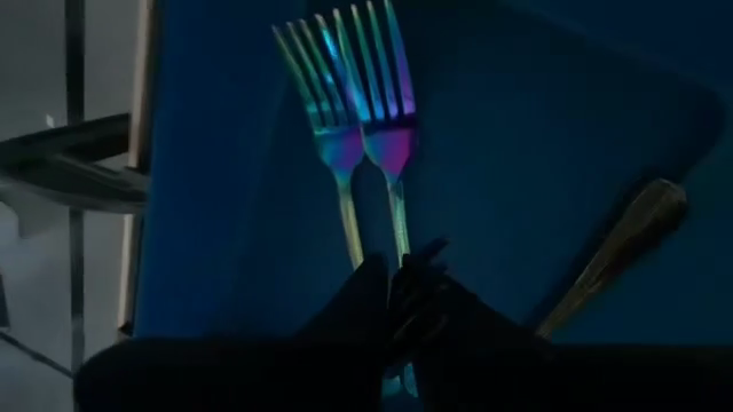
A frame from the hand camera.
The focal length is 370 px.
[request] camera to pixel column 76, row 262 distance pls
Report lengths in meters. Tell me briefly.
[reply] Around 1.628 m.
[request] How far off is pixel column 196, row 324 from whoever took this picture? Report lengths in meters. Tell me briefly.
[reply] Depth: 0.225 m.
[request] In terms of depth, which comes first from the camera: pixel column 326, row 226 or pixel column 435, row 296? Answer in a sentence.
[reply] The closer one is pixel column 435, row 296.
